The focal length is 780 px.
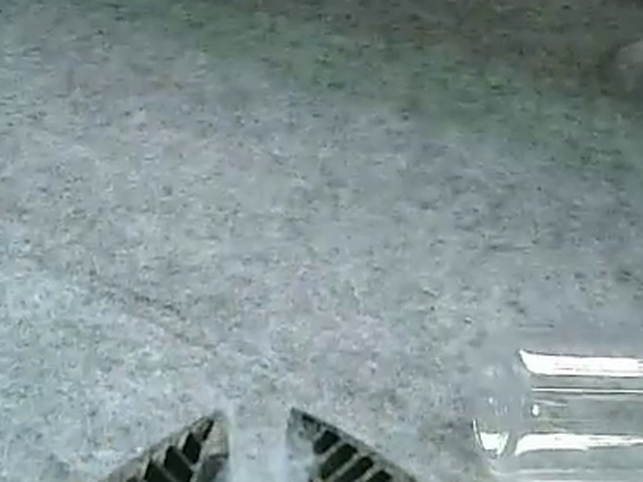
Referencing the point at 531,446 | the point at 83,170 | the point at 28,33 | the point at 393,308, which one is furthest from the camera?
the point at 28,33

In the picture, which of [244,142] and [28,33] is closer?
[244,142]

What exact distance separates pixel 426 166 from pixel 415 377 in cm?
9.5

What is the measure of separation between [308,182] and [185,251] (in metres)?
0.055

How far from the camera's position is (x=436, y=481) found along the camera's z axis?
209 mm

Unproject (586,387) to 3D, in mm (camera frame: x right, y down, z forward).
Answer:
(79, 44, 234)

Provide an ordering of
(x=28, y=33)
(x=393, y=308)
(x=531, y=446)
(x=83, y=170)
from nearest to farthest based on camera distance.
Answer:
(x=531, y=446) < (x=393, y=308) < (x=83, y=170) < (x=28, y=33)

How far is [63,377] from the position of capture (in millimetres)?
221

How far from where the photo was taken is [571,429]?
22.4 centimetres

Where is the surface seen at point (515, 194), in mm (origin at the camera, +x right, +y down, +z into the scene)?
(70, -17, 290)

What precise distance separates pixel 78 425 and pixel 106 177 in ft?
0.332

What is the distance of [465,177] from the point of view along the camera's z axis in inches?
11.59

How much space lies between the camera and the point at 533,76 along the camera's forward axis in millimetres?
340

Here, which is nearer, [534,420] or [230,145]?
[534,420]

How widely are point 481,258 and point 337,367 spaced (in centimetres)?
6.8

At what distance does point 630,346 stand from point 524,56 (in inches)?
6.00

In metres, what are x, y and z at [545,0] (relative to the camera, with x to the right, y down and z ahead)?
(0.103, -0.110, 0.381)

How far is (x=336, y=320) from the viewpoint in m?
0.244

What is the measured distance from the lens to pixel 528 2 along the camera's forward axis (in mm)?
379

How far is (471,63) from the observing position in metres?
0.343

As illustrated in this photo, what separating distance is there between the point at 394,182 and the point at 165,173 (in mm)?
84

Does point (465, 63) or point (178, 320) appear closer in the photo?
point (178, 320)

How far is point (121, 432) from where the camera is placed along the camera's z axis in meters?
0.210
